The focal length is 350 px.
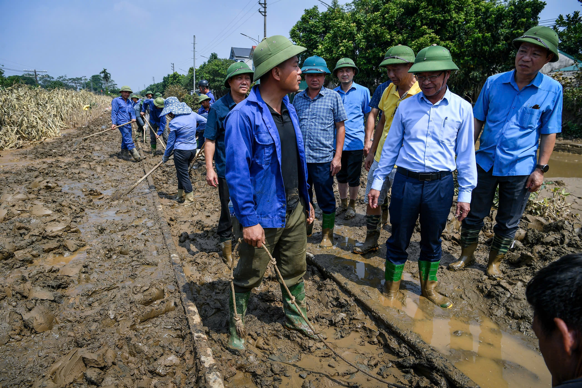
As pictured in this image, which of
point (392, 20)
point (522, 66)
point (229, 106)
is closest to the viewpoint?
point (522, 66)

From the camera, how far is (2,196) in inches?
256

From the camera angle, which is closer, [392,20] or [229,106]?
[229,106]

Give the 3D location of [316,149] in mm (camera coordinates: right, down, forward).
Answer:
(317, -557, 4379)

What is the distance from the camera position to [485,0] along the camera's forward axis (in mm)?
15531

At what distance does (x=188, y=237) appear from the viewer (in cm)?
545

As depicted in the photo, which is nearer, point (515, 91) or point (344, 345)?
point (344, 345)

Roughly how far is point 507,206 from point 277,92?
2.76 meters

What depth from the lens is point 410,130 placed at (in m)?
3.12

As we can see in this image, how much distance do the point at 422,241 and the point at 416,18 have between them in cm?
1502

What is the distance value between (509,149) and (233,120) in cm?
283

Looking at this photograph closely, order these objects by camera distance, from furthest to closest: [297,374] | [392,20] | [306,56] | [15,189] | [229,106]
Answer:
[306,56], [392,20], [15,189], [229,106], [297,374]

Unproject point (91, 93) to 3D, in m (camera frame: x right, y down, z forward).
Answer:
(-19.11, -9.69, 33.66)

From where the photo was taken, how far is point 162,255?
477cm

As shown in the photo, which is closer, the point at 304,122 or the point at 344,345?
the point at 344,345

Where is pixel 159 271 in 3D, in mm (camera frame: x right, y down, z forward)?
(-1649, 970, 4387)

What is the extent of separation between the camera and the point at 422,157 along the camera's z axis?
3.04m

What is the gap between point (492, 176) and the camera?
3684mm

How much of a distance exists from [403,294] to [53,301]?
3591 millimetres

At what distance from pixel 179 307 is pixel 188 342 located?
61cm

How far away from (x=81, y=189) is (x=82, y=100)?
19661 mm

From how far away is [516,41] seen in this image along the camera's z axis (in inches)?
133

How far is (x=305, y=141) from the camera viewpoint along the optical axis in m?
4.39
